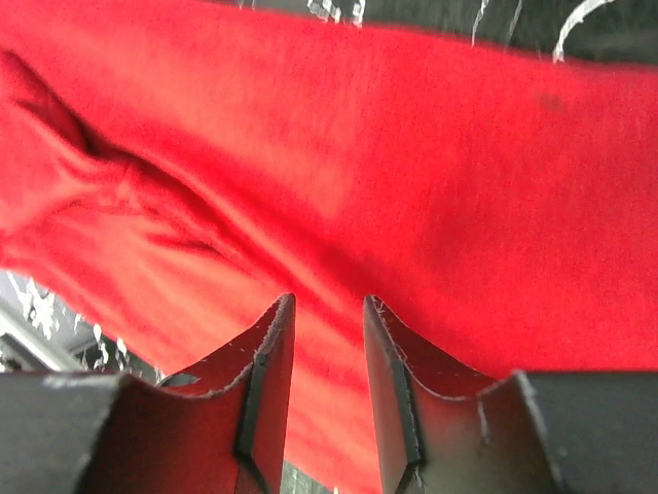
Which one is more distant from the lens: the surface at x=161, y=436 or the surface at x=203, y=251? Answer: That's the surface at x=203, y=251.
How far does the camera sit from the surface at x=541, y=285? Answer: Around 13.3 centimetres.
What is the depth value of the surface at x=470, y=244? Answer: Somewhere near 14.2 centimetres.
So how far is the surface at x=161, y=436 from the surface at x=411, y=185? Answer: I'd say 11.9 centimetres.
Where along the depth axis is the surface at x=411, y=185, counting from the camera? Answer: Estimated at 14.4 centimetres.
Please compute the straight-line distance between the surface at x=470, y=244 and the surface at x=203, y=251. Answer: That's roughly 14.0 centimetres.
